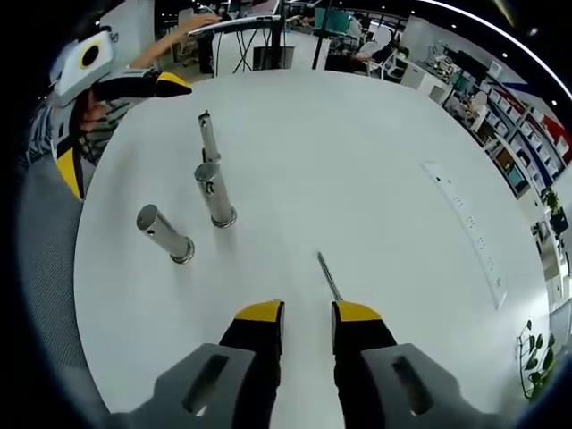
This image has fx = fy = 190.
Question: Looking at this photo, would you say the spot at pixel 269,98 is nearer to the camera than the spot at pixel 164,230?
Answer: no

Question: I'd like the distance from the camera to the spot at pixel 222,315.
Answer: approximately 13.3 cm

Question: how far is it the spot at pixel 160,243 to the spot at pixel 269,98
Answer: approximately 32.1 cm

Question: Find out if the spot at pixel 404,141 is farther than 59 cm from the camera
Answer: no

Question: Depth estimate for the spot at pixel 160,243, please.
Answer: approximately 11.2 cm

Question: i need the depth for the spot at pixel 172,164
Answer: approximately 20.4 cm

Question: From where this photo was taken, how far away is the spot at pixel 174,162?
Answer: approximately 20.6 cm

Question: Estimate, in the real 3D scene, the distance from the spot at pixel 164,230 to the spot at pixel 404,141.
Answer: approximately 38.6 cm

